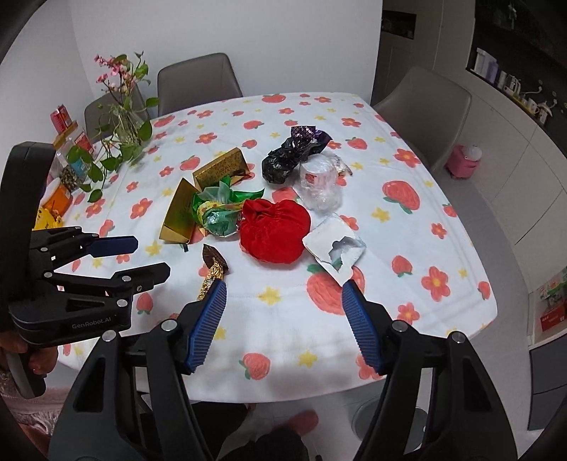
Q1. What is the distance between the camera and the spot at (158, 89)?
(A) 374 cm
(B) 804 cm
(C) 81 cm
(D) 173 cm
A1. (C) 81 cm

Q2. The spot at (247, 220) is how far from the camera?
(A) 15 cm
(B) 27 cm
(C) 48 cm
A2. (B) 27 cm

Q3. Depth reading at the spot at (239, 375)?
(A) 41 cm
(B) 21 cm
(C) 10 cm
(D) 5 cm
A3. (B) 21 cm

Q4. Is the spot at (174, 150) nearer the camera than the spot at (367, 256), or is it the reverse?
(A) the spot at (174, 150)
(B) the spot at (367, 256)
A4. (B) the spot at (367, 256)

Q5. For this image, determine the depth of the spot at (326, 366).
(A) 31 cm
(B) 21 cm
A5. (B) 21 cm

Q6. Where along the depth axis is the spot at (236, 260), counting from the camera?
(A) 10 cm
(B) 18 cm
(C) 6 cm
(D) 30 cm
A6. (D) 30 cm

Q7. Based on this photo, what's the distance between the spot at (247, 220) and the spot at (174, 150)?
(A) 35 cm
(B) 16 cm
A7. (A) 35 cm

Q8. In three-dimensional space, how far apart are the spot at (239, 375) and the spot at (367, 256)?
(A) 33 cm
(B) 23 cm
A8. (B) 23 cm

